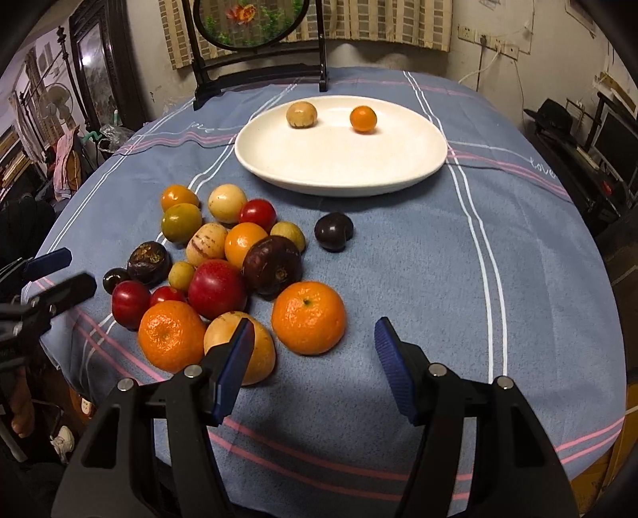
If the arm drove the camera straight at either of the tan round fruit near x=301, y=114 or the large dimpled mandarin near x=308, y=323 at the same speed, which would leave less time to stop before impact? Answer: The large dimpled mandarin
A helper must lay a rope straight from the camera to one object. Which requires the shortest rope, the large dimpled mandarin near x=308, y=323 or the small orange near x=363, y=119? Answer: The large dimpled mandarin
